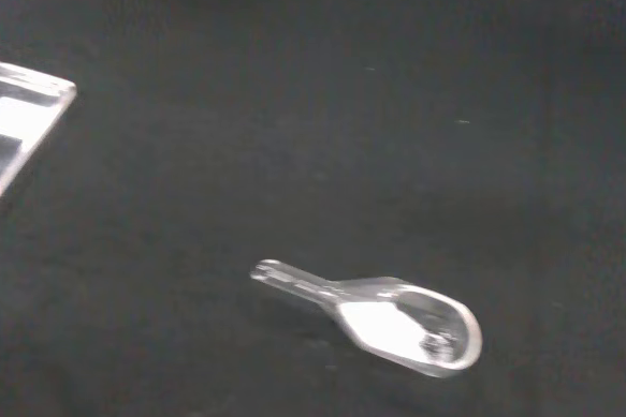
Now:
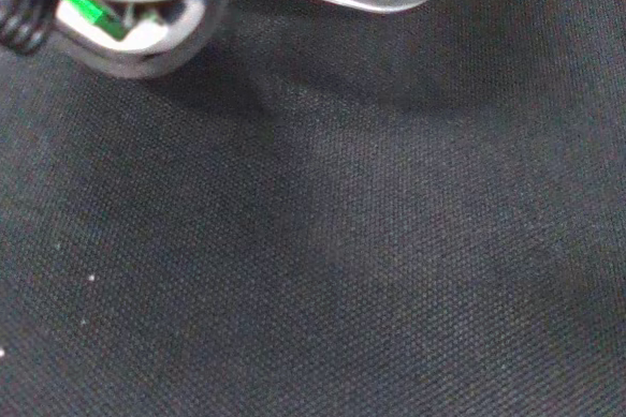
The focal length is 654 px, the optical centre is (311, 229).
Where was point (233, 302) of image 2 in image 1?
out of view
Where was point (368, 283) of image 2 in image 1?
out of view
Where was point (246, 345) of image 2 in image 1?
out of view
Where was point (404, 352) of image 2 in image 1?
out of view
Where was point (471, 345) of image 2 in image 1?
out of view
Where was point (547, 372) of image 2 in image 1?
out of view
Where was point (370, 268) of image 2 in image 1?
out of view
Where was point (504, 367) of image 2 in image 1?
out of view
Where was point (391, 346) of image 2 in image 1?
out of view
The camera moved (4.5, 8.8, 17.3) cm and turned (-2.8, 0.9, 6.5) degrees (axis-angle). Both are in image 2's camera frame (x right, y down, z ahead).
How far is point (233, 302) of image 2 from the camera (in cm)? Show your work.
In image 1: out of view, so can't triangulate
Estimated depth ≈ 9.7 cm
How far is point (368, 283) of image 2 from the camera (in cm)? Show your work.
In image 1: out of view, so can't triangulate
Estimated depth ≈ 10.0 cm
